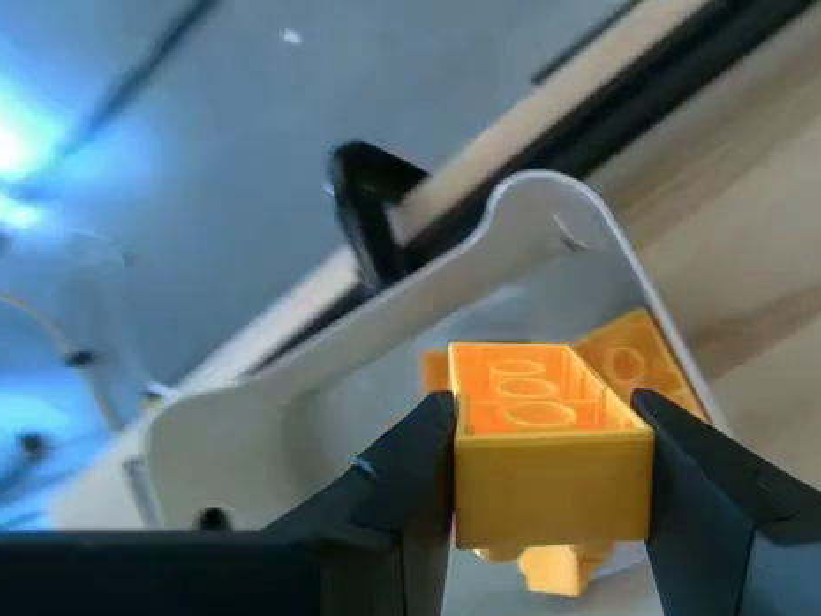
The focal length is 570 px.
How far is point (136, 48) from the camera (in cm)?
167.3
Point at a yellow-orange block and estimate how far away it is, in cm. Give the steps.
Position in the image: (553, 442)
Endpoints: (456, 447), (651, 439)
Apparent size = sqrt((651 - 456)^2 + (447 - 439)^2) = 195 px
Actual size ≈ 3.0 cm
Distance from the camera = focal length * actual size / apparent size = 570 * 3.0 / 195 = 8.8 cm
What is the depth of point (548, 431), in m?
0.089
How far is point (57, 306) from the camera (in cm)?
177.6
